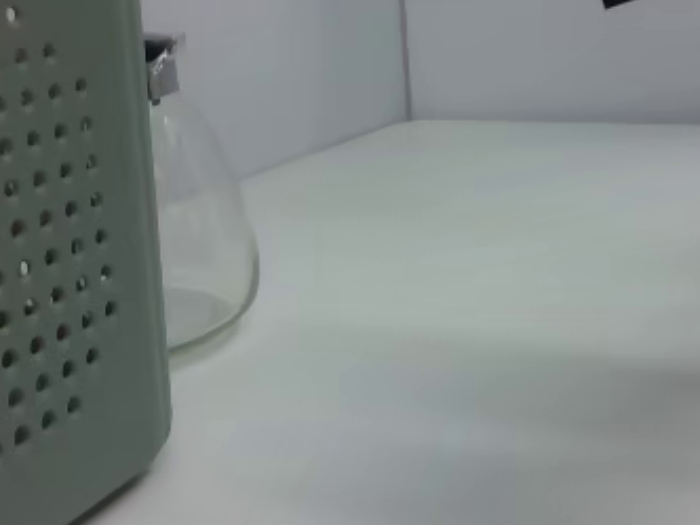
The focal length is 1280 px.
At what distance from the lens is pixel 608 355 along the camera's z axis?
45.3 centimetres

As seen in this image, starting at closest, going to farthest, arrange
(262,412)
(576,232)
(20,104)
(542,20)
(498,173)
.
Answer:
1. (20,104)
2. (262,412)
3. (576,232)
4. (498,173)
5. (542,20)

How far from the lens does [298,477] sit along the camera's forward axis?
0.380 metres

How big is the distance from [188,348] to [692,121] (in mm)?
467

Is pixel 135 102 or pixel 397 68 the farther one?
pixel 397 68

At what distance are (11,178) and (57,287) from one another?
1.34 inches

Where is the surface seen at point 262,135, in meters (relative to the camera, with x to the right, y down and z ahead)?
(-0.055, -0.080, 0.807)

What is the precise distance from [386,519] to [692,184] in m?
0.386

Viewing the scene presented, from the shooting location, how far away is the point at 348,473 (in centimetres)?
37.9

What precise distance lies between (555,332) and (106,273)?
195 mm

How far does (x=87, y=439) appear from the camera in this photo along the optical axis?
13.72 inches

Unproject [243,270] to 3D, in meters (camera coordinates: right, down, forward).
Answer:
(-0.043, 0.003, 0.516)

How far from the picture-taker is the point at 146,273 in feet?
1.208

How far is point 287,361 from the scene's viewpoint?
1.555 feet

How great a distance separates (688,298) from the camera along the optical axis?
506 mm

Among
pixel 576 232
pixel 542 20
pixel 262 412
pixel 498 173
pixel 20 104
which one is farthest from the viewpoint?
pixel 542 20

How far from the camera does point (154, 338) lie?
37.5 cm

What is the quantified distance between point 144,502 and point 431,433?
0.092m

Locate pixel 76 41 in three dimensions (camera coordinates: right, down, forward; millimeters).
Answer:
(-70, -57, 330)

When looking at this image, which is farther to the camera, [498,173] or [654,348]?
[498,173]

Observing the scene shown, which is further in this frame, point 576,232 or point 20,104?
point 576,232

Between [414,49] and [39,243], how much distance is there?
64.0 centimetres

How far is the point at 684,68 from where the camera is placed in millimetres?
837
